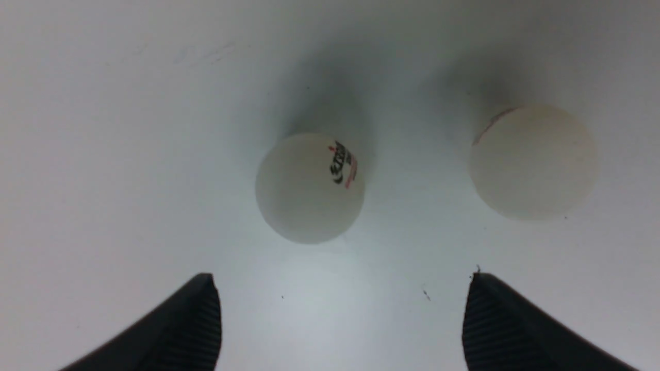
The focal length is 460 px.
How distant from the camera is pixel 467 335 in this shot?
0.378 ft

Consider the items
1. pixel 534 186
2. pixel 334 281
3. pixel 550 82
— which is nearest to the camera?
pixel 534 186

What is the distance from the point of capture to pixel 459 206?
187 mm

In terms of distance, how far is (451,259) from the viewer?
0.19m

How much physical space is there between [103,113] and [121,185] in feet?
0.10

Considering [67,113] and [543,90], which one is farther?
[67,113]

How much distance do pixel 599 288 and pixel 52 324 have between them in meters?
0.24

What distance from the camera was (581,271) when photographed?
0.609ft

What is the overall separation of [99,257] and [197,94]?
0.09m

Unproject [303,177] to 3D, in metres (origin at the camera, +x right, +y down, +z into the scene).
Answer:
(-0.010, -0.005, 0.159)

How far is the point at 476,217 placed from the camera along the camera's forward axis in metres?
0.19

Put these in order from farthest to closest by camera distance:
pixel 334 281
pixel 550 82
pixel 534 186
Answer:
1. pixel 334 281
2. pixel 550 82
3. pixel 534 186

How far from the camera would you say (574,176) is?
0.15 meters

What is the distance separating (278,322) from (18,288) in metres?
0.12

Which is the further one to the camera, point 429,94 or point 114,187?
point 114,187

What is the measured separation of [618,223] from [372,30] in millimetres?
121

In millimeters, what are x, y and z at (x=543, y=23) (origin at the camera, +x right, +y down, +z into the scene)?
(78, -62, 173)

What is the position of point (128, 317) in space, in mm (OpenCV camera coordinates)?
(-91, 57, 211)

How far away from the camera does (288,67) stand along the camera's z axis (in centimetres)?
18.6

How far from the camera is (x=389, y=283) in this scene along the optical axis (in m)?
0.20

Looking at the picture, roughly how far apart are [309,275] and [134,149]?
0.09 m

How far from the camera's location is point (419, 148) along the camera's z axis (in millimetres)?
185
